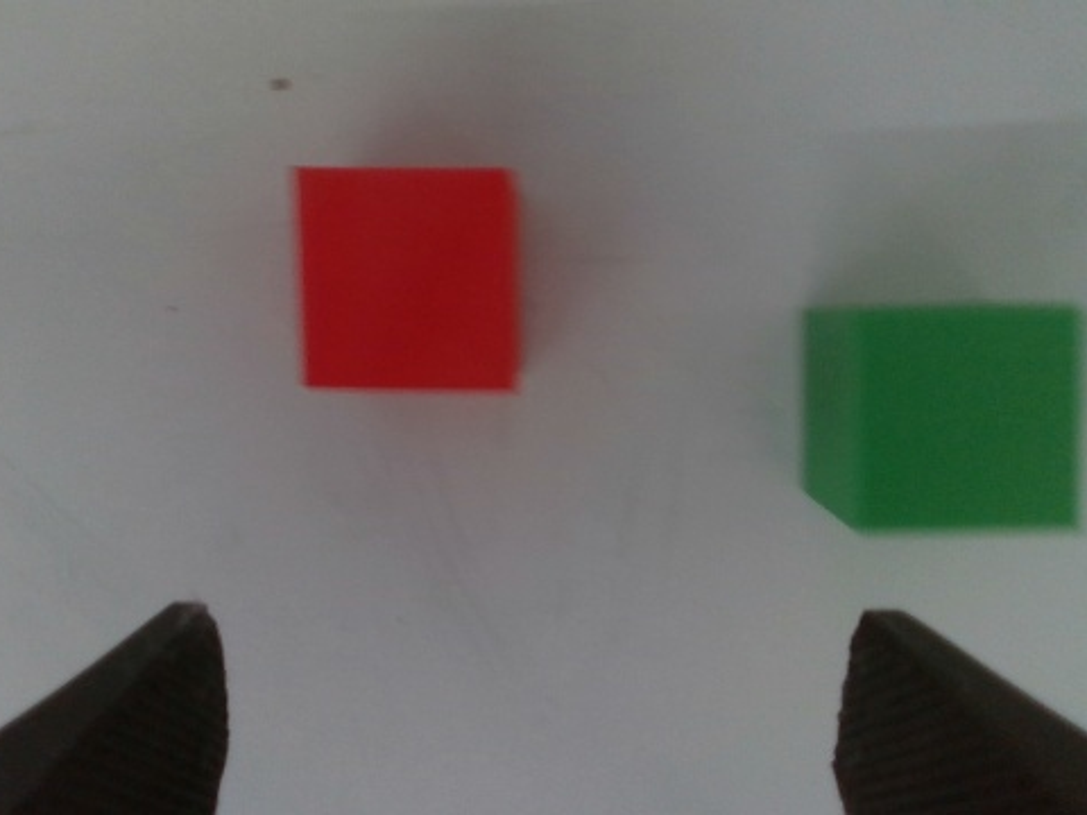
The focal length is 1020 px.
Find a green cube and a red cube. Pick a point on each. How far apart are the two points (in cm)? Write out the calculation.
Green cube: pixel (943, 413), depth ≈ 22.7 cm
Red cube: pixel (408, 277), depth ≈ 22.6 cm
Difference across the image ≈ 12.2 cm
Depth difference = 22.7 − 22.6 = 0.1 cm
Straight-line distance = √(difference across the image² + depth difference²) = √(12.2² + 0.1²) = 12.2 cm
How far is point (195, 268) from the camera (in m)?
0.282
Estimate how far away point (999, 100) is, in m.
0.267
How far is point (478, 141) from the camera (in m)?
0.275
